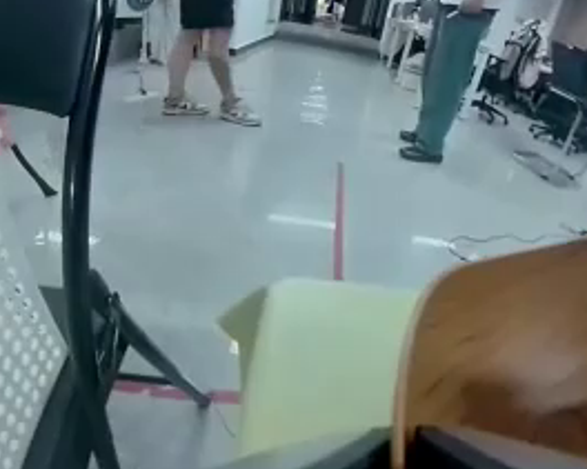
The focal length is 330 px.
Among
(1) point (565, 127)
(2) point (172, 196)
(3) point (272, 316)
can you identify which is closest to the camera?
(3) point (272, 316)

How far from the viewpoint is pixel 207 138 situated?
178.2 centimetres

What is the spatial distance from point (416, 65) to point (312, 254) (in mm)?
3355

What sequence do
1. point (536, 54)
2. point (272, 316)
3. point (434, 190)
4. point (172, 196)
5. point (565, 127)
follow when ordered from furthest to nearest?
point (536, 54) → point (565, 127) → point (434, 190) → point (172, 196) → point (272, 316)

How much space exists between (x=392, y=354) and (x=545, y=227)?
1.608 m

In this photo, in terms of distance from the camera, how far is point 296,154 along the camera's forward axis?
1.711 m

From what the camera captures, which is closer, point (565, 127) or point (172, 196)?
point (172, 196)

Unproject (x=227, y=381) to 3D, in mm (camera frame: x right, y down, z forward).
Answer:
(-157, 321, 730)

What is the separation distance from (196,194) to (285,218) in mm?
375

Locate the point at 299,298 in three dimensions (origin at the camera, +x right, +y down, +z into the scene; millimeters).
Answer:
(5, 68, 357)

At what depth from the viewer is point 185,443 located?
0.606 metres

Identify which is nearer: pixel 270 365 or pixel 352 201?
pixel 270 365

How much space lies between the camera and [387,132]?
7.151 feet

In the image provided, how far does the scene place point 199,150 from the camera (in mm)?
1672

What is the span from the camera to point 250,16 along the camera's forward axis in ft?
12.676

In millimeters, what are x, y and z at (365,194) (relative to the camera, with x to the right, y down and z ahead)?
(310, -179, 1449)

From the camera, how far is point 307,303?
1.156 ft

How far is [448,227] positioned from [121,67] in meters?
3.165

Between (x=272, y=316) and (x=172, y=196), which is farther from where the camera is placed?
(x=172, y=196)

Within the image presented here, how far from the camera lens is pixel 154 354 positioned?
1.386ft

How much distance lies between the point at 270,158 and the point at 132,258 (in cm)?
83.3

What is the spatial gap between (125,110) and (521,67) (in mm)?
3440

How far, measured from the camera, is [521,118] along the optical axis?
359.3 centimetres
